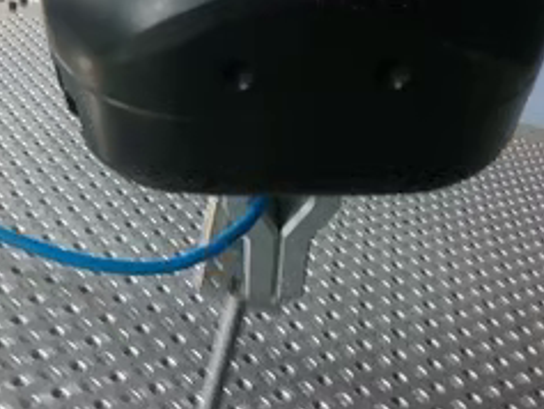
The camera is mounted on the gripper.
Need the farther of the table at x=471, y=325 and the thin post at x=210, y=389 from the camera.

The table.

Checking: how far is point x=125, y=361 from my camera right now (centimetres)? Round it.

Roughly 34 cm.

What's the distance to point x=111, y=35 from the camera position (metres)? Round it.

Roughly 0.08 m.

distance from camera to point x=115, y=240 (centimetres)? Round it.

Roughly 44 cm.

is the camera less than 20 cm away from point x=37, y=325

No.

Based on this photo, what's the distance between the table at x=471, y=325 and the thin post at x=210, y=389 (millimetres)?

Roughly 237 mm.

